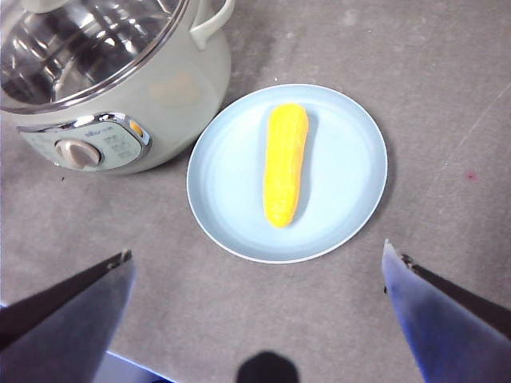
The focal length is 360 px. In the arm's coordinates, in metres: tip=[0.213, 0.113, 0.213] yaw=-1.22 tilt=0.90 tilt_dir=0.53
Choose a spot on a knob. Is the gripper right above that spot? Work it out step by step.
Knob: at (78, 155)
Going straight down, the gripper lands at: (309, 334)
Offset right in the image ≈ -0.201 m
Offset up in the image ≈ 0.151 m
Image right, in the arm's axes = (cos(yaw), sin(yaw)) = (cos(-1.22), sin(-1.22)) = (0.344, -0.939)
Image up, in the arm's axes = (-sin(yaw), cos(yaw)) = (0.939, 0.344)
Move = offset right × image right + offset up × image up = -0.201 × (0.344, -0.939) + 0.151 × (0.939, 0.344) = (0.073, 0.241) m
Goal = tip + move = (0.213, 0.113) + (0.073, 0.241) = (0.286, 0.354) m
Distance to move = √(0.073² + 0.241²) = 0.252 m
Lined up (within 0.02 m)? 0.252 ≥ 0.02, so no
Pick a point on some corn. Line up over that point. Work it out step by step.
Corn: at (288, 123)
Going straight down, the gripper lands at: (309, 334)
Offset right in the image ≈ -0.006 m
Offset up in the image ≈ 0.191 m
Image right, in the arm's axes = (cos(yaw), sin(yaw)) = (cos(-1.22), sin(-1.22)) = (0.344, -0.939)
Image up, in the arm's axes = (-sin(yaw), cos(yaw)) = (0.939, 0.344)
Move = offset right × image right + offset up × image up = -0.006 × (0.344, -0.939) + 0.191 × (0.939, 0.344) = (0.177, 0.071) m
Goal = tip + move = (0.213, 0.113) + (0.177, 0.071) = (0.390, 0.184) m
Distance to move = √(0.177² + 0.071²) = 0.191 m
Lined up before moving (within 0.02 m)? 0.191 ≥ 0.02, so no
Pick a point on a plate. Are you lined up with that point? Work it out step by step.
Plate: at (345, 159)
Going straight down, the gripper lands at: (309, 334)
Offset right in the image ≈ 0.046 m
Offset up in the image ≈ 0.164 m
Image right, in the arm's axes = (cos(yaw), sin(yaw)) = (cos(-1.22), sin(-1.22)) = (0.344, -0.939)
Image up, in the arm's axes = (-sin(yaw), cos(yaw)) = (0.939, 0.344)
Move = offset right × image right + offset up × image up = 0.046 × (0.344, -0.939) + 0.164 × (0.939, 0.344) = (0.170, 0.013) m
Goal = tip + move = (0.213, 0.113) + (0.170, 0.013) = (0.383, 0.126) m
Distance to move = √(0.170² + 0.013²) = 0.170 m
Lined up (within 0.02 m)? 0.170 ≥ 0.02, so no
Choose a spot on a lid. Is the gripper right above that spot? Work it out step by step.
Lid: at (66, 53)
Going straight down, the gripper lands at: (309, 334)
Offset right in the image ≈ -0.264 m
Offset up in the image ≈ 0.308 m
Image right, in the arm's axes = (cos(yaw), sin(yaw)) = (cos(-1.22), sin(-1.22)) = (0.344, -0.939)
Image up, in the arm's axes = (-sin(yaw), cos(yaw)) = (0.939, 0.344)
Move = offset right × image right + offset up × image up = -0.264 × (0.344, -0.939) + 0.308 × (0.939, 0.344) = (0.198, 0.354) m
Goal = tip + move = (0.213, 0.113) + (0.198, 0.354) = (0.411, 0.467) m
Distance to move = √(0.198² + 0.354²) = 0.406 m
Lined up (within 0.02 m)? 0.406 ≥ 0.02, so no
